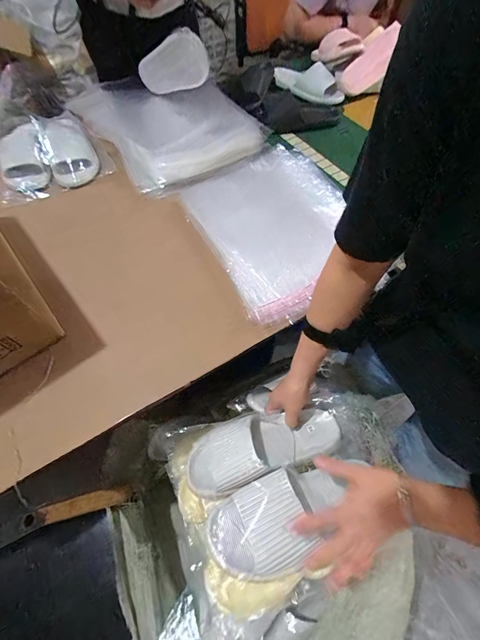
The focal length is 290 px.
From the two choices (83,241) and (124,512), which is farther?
(83,241)

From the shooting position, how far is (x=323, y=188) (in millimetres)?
703

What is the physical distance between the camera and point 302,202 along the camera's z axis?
27.91 inches

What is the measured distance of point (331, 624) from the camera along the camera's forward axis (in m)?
0.446

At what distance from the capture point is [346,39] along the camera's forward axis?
0.971 m

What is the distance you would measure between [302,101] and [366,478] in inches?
40.81

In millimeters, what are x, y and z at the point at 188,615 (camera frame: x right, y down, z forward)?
(-77, 445, 440)

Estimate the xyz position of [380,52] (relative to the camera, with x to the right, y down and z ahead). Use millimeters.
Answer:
(465, -885, 968)

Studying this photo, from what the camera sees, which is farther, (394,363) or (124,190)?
(124,190)

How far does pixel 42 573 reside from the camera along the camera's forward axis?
0.570 meters

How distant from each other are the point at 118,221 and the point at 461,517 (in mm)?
824

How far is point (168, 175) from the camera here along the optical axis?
731 millimetres

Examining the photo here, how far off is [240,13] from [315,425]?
6.488 feet

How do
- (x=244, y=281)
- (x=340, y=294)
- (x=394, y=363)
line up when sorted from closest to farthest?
1. (x=340, y=294)
2. (x=394, y=363)
3. (x=244, y=281)

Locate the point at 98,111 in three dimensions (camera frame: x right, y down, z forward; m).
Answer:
(-0.441, -0.648, 0.910)

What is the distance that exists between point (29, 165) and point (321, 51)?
1.009m

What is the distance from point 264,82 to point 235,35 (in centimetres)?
76.3

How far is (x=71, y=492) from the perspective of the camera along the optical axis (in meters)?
0.614

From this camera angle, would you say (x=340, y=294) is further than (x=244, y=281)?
No

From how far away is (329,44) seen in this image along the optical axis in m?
0.995

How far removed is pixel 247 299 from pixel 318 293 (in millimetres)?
183

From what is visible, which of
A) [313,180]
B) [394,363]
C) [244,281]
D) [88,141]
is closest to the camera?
[394,363]

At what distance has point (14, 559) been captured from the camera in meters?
0.583
